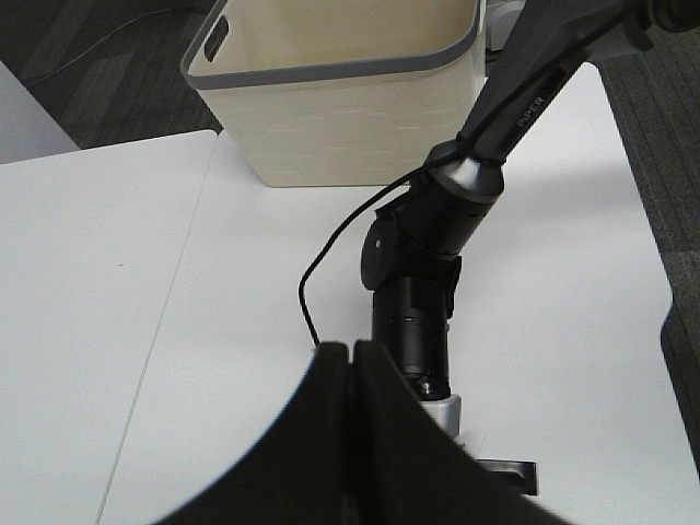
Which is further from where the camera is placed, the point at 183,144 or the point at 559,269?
the point at 183,144

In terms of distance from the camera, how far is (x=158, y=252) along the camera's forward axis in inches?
31.34

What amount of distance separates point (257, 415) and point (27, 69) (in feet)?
10.598

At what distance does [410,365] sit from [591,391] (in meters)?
0.207

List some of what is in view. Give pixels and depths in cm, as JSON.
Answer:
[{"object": "cream basket", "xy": [338, 108], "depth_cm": 64.0}]

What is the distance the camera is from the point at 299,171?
0.755 m

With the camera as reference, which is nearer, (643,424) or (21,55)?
(643,424)

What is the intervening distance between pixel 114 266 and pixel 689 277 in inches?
51.71

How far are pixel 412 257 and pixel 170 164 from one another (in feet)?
1.954

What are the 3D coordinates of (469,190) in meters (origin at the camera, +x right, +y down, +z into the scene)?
(0.095, -0.037, 0.419)

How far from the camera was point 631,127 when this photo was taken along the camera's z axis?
1.675 m

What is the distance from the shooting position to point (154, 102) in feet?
8.208

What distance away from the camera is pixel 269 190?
0.806 m

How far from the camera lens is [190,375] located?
65.2cm

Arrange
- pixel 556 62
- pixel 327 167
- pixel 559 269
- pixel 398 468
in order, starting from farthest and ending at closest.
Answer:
pixel 327 167
pixel 559 269
pixel 556 62
pixel 398 468

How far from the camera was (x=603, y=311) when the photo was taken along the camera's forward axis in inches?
21.90

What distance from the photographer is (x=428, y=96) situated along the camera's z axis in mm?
602

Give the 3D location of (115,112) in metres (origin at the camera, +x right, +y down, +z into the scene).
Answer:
(-1.088, -0.592, 2.545)
